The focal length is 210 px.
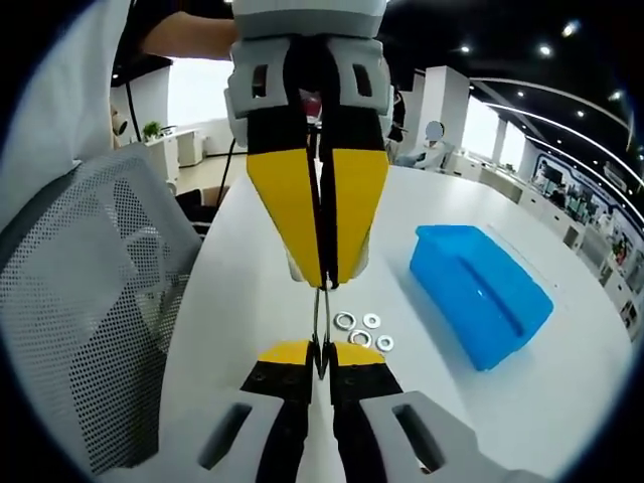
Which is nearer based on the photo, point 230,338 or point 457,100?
point 230,338

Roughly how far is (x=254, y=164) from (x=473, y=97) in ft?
19.282

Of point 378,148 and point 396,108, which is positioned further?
point 396,108

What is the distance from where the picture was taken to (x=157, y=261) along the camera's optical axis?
0.185 meters

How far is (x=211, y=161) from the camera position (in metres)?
3.543

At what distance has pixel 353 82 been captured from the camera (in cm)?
7.2

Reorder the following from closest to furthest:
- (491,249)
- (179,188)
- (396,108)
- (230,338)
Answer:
(230,338)
(491,249)
(396,108)
(179,188)

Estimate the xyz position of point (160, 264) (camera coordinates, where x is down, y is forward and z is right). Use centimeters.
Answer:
(2.0, 18.9, -18.4)

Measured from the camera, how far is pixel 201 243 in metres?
0.254

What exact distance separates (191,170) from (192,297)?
152.57 inches

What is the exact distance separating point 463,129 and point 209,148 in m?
5.379

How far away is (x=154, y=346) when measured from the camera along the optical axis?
13.4 centimetres

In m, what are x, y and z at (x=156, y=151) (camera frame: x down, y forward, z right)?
(-1.395, 2.172, -2.455)

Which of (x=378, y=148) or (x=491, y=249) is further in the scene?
(x=491, y=249)

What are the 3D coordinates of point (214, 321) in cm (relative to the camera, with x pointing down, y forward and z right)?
(6.4, 15.6, -9.2)

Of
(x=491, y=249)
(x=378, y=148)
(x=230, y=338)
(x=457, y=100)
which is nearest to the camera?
(x=378, y=148)

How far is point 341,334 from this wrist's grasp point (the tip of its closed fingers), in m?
0.041

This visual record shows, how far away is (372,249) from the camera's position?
0.269 m

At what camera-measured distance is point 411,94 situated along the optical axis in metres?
3.418

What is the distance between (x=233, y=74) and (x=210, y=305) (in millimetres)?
178

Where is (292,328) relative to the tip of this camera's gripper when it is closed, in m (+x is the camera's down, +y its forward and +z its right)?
(0.005, 0.038, -0.029)

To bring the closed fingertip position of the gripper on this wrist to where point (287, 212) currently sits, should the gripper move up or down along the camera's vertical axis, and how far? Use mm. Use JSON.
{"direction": "up", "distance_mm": 72}

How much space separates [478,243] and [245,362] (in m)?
0.308

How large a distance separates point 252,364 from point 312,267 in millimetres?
112

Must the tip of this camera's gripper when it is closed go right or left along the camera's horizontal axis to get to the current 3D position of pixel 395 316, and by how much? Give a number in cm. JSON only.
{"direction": "right", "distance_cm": 6.3}

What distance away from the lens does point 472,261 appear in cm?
24.8

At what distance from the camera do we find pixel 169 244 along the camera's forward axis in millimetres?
205
